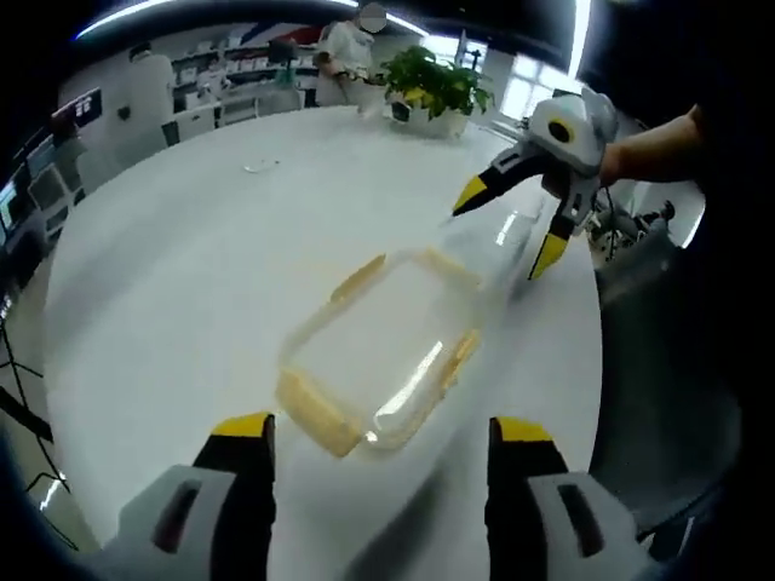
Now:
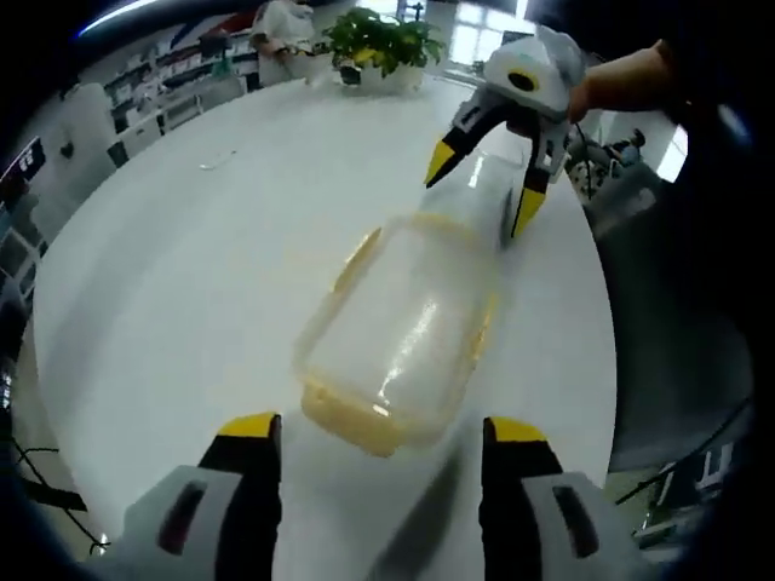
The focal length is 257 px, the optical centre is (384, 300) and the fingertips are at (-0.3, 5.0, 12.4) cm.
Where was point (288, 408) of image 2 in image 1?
[266, 394]
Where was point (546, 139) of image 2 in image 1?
[575, 192]
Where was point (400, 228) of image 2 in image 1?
[407, 259]
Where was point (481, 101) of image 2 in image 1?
[521, 150]
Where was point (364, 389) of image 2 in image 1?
[335, 391]
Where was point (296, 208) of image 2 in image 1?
[319, 225]
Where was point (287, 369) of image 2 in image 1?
[273, 361]
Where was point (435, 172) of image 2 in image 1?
[464, 201]
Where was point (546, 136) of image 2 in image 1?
[576, 189]
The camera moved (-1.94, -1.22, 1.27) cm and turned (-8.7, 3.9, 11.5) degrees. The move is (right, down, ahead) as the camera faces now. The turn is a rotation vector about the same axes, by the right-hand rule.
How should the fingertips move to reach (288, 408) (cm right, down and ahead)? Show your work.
Same point in image 1: (266, 394)
Lens distortion: too large to triangulate
Estimated depth ≈ 14.1 cm
Right of the camera ≈ -5.9 cm
Down from the camera ≈ 6.7 cm
From the fingertips = (right, down, depth) - fingertips = (-5.9, 6.7, 14.1) - (-0.3, 5.0, 12.4) = (-5.6, 1.7, 1.7) cm
Would closing now pinch that exact spot? no
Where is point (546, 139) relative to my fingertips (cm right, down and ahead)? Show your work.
Same point in image 1: (575, 192)
Lens distortion: too large to triangulate
Estimated depth ≈ 16.6 cm
Right of the camera ≈ 15.1 cm
Down from the camera ≈ -14.9 cm
From the fingertips = (right, down, depth) - fingertips = (15.1, -14.9, 16.6) - (-0.3, 5.0, 12.4) = (15.4, -19.9, 4.2) cm
Would closing now pinch that exact spot? no
